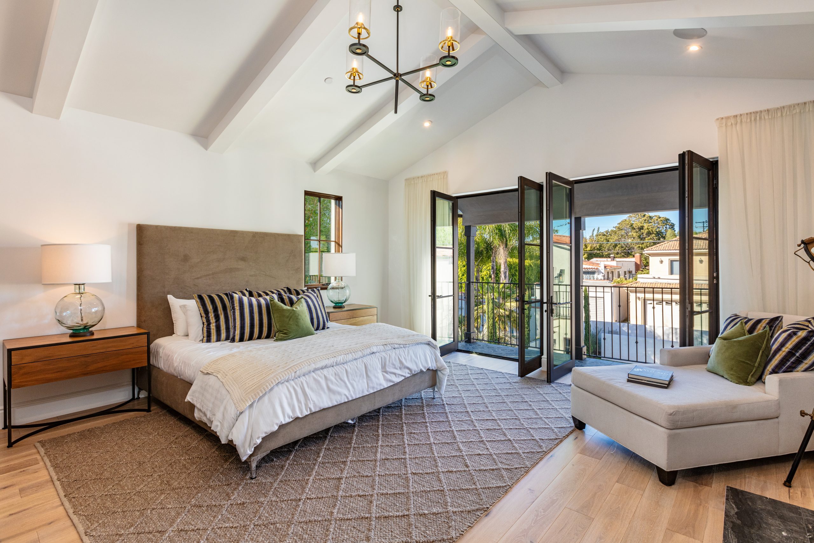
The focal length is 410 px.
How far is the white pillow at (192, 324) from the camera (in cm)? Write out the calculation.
Endpoints: (187, 304), (199, 342)
Real size ~ 34.4 cm
Apparent size = sqrt((199 - 187)**2 + (342 - 304)**2) = 40 px
Depth = focal length * real size / apparent size = 410 * 34.4 / 40 = 352.6 cm
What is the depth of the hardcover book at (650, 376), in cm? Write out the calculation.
Endpoints: (628, 372), (671, 380)
Real size ~ 27.9 cm
Apparent size = sqrt((671 - 628)**2 + (380 - 372)**2) = 44 px
Depth = focal length * real size / apparent size = 410 * 27.9 / 44 = 260.0 cm
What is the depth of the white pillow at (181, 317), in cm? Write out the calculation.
Endpoints: (181, 299), (181, 335)
Real size ~ 32.8 cm
Apparent size = 335 - 299 = 36 px
Depth = focal length * real size / apparent size = 410 * 32.8 / 36 = 373.6 cm
